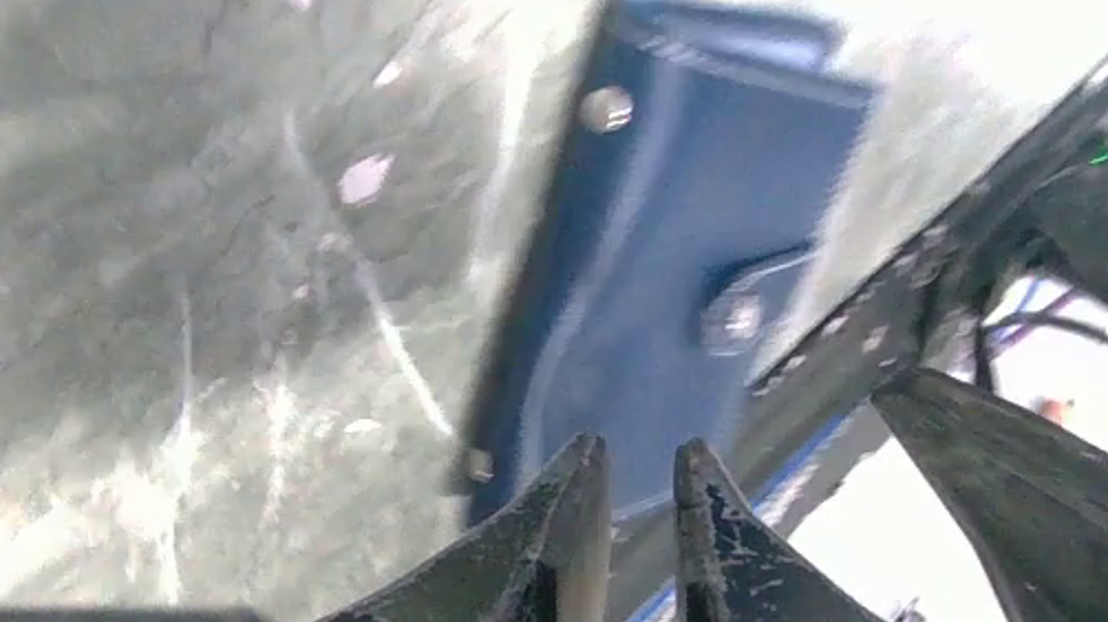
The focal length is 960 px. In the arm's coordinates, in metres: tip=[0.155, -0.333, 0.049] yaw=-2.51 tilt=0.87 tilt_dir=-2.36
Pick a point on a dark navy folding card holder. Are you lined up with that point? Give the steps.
Dark navy folding card holder: at (718, 122)
Going straight down, the gripper lands at: (472, 325)
Offset right in the picture ≈ 0.049 m
Offset up in the picture ≈ 0.025 m
Picture right, in the arm's axes = (cos(yaw), sin(yaw)) = (cos(-2.51), sin(-2.51)) = (-0.807, -0.590)
Picture up, in the arm's axes = (-sin(yaw), cos(yaw)) = (0.590, -0.807)
Move = offset right * picture right + offset up * picture up = 0.049 * (-0.807, -0.590) + 0.025 * (0.590, -0.807) = (-0.025, -0.049) m
Goal = tip + move = (0.155, -0.333) + (-0.025, -0.049) = (0.130, -0.382) m
Length of the move = sqrt((-0.025)^2 + (-0.049)^2) = 0.055 m
Lined up (within 0.02 m)? 0.055 >= 0.02, so no
